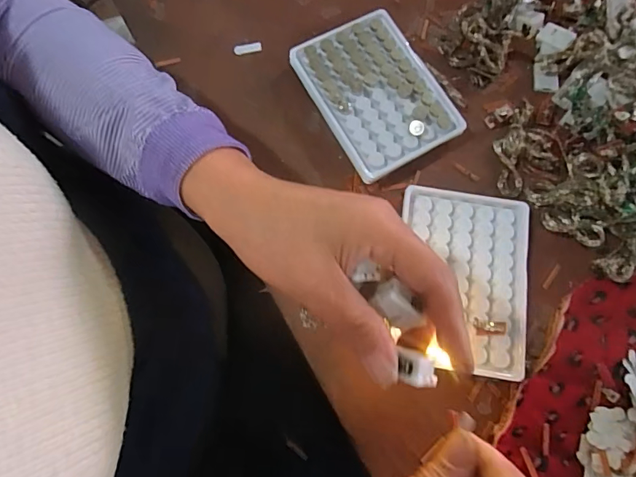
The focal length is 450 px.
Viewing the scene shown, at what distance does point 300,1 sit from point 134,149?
231 mm

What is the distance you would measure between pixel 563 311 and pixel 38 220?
1.137 feet

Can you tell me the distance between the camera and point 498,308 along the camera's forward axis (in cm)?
33.1

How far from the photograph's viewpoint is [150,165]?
0.843ft

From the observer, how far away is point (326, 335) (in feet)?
1.104

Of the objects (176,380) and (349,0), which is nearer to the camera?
(349,0)

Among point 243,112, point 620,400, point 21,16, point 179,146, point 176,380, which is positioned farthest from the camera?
point 176,380

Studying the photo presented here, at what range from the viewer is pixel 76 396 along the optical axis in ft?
0.762

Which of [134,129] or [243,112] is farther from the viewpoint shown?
[243,112]

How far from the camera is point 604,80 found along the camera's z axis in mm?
364

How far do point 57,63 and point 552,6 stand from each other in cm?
39.3

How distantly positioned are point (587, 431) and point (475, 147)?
21.9cm

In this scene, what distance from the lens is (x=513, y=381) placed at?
31.9 centimetres

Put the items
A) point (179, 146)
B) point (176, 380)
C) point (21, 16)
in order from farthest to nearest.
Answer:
point (176, 380) > point (21, 16) > point (179, 146)

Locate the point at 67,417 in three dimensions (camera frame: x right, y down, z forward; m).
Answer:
(-0.120, 0.084, 0.225)

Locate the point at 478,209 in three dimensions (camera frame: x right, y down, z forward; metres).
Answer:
(0.126, -0.024, 0.348)

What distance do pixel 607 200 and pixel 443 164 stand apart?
123 millimetres

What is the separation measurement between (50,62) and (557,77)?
391mm

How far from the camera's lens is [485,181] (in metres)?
0.361

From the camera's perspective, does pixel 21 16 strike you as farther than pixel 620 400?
No

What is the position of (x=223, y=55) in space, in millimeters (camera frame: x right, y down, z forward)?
(-83, -164, 385)

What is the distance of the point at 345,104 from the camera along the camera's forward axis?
35.4cm

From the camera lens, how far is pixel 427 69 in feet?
1.194
